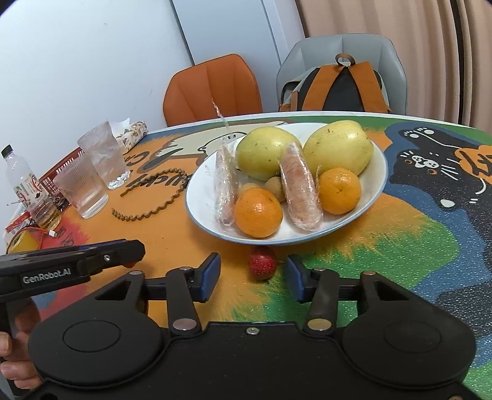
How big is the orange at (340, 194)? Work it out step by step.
Physical size ≈ 3.8 cm
Opposite edges: (334, 168), (345, 213)
Apparent size = √((345 - 334)² + (213 - 168)²) = 46 px
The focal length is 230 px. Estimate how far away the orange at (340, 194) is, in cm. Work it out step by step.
Depth = focal length × physical size / apparent size = 230 × 3.8 / 46 = 19.0 cm
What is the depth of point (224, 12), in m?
0.81
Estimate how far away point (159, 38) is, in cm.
88.1
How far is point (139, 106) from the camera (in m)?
0.89
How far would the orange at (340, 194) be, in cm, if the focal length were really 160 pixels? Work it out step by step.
Depth = focal length × physical size / apparent size = 160 × 3.8 / 46 = 13.2 cm
